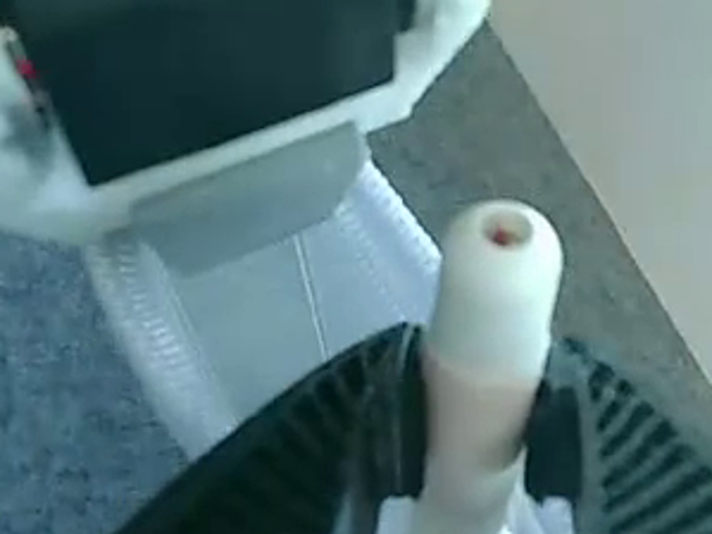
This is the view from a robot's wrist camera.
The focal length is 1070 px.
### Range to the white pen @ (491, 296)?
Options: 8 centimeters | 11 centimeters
11 centimeters

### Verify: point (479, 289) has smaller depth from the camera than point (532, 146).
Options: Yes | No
Yes

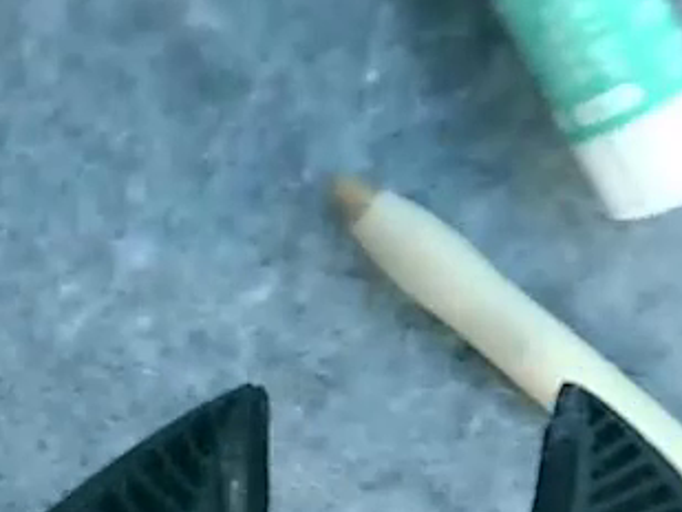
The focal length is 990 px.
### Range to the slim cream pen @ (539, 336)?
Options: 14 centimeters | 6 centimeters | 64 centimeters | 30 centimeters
14 centimeters

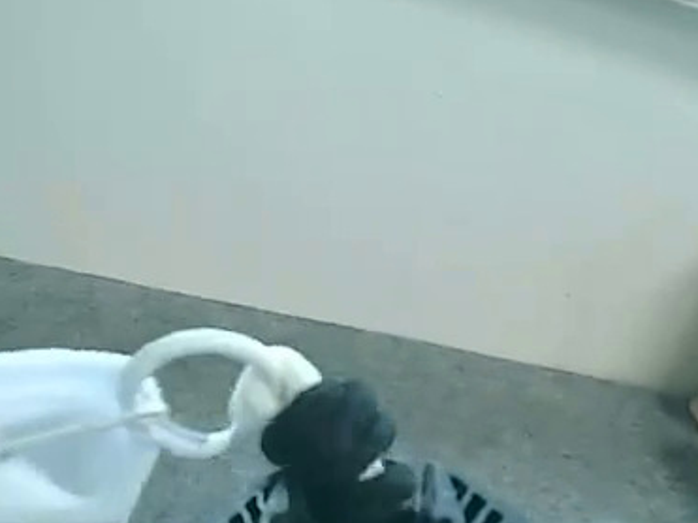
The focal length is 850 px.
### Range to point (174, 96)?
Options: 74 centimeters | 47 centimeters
47 centimeters

